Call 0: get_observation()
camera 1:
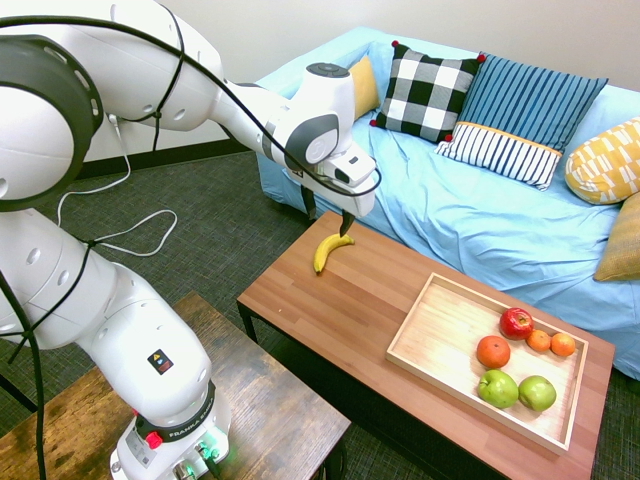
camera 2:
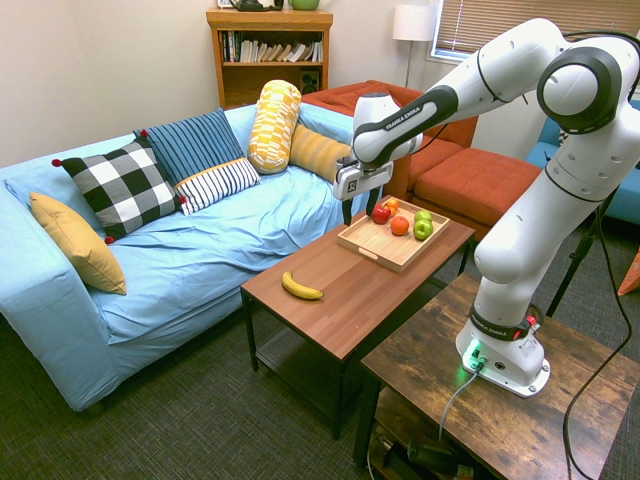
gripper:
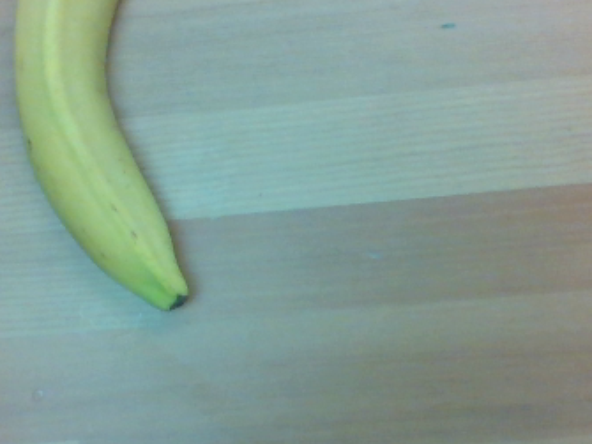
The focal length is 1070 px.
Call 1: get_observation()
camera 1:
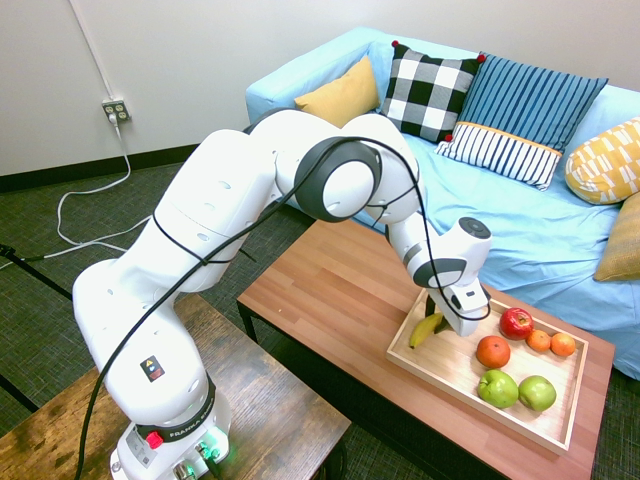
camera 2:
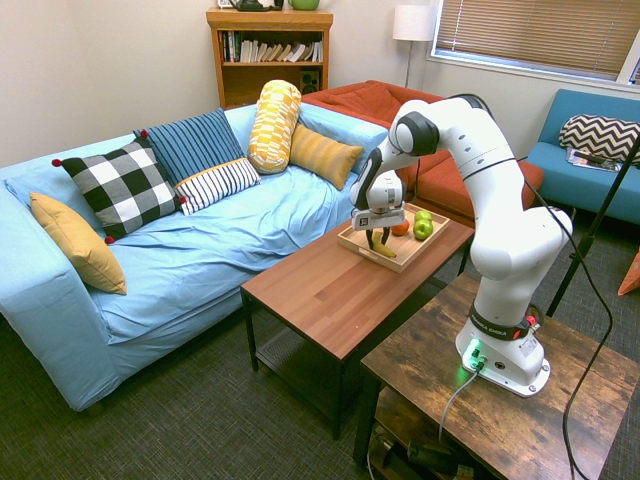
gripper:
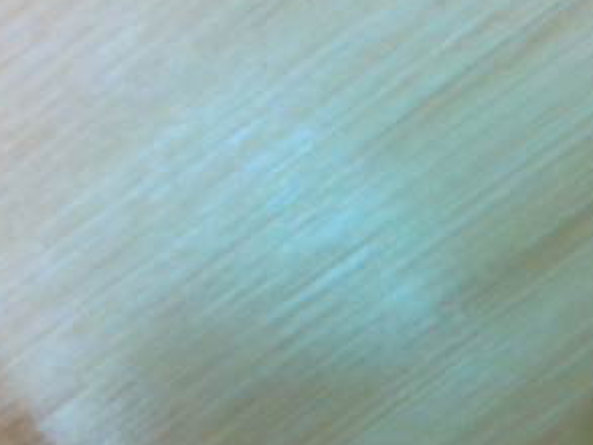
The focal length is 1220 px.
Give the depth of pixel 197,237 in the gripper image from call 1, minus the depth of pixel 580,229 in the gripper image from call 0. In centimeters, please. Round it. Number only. -30
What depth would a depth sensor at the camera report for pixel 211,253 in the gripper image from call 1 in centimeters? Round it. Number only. 14
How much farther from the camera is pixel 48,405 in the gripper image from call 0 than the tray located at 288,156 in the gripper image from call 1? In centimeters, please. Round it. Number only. 29
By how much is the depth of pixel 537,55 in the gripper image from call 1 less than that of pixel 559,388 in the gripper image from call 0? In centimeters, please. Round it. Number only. 30
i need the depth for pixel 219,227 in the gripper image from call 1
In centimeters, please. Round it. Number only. 14
